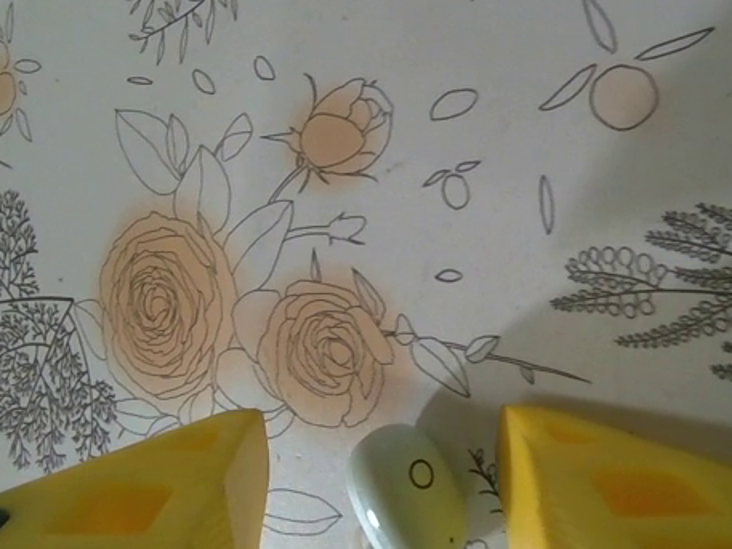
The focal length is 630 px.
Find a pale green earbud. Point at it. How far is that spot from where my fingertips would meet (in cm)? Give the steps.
Where the fingertips would meet: at (382, 437), depth ≈ 9.3 cm
Pale green earbud: at (406, 496), depth ≈ 8.8 cm
Forward = object depth - fingertip depth = 8.8 - 9.3 = -0.5 cm
Right of the fingertips ≈ 0.3 cm
Down from the fingertips ≈ 0.7 cm
Total distance = √(forward² + right² + down²) = √((-0.5)² + 0.3² + 0.7²) = 0.9 cm
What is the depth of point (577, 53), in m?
0.092
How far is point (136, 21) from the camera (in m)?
0.137
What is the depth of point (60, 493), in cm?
6.7
